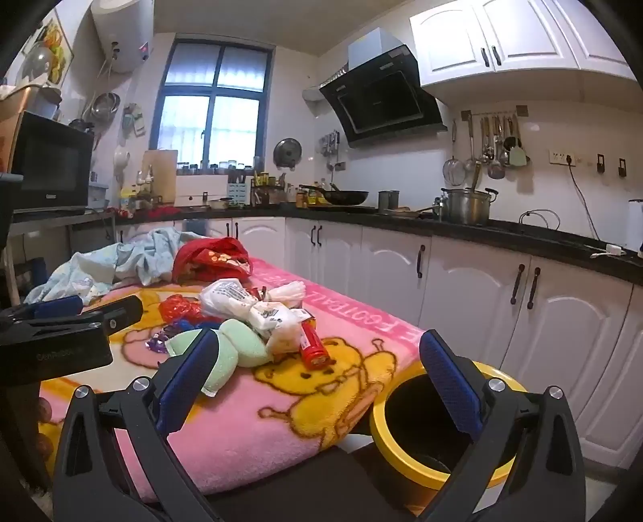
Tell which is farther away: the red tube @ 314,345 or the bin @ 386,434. the red tube
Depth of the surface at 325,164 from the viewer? 227.3 cm
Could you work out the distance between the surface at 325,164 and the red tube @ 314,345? 223.7 cm
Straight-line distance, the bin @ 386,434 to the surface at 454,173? 138.9 cm
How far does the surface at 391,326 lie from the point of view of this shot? 43.6 cm
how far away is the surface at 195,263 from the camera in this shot 60.2 cm
